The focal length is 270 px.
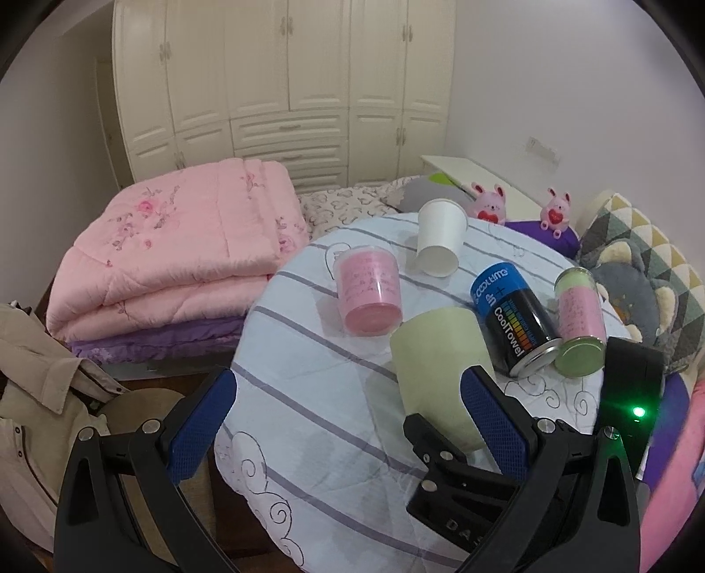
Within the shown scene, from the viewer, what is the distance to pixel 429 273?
0.323 metres

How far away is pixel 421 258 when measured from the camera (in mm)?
312

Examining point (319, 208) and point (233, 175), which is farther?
point (319, 208)

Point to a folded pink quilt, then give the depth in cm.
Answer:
(176, 251), 61.9 cm

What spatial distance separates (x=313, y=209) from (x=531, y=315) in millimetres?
1210

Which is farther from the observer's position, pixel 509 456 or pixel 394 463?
pixel 394 463

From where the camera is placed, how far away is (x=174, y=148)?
135.7 centimetres

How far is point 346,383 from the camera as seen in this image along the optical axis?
0.735 feet

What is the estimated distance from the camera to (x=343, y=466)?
0.559 feet

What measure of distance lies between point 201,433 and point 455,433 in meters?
0.143

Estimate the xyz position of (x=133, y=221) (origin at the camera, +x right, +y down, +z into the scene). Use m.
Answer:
(-0.744, -0.240, 0.707)

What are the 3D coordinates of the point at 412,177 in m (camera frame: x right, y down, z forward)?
(0.397, -0.685, 1.523)

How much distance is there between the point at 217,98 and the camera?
1.235 meters

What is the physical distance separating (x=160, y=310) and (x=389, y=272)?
0.659m

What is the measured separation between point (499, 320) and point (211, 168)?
132.3 centimetres

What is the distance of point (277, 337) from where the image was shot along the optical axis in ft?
0.845

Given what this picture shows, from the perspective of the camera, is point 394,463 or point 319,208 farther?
point 319,208

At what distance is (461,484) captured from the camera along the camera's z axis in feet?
0.309
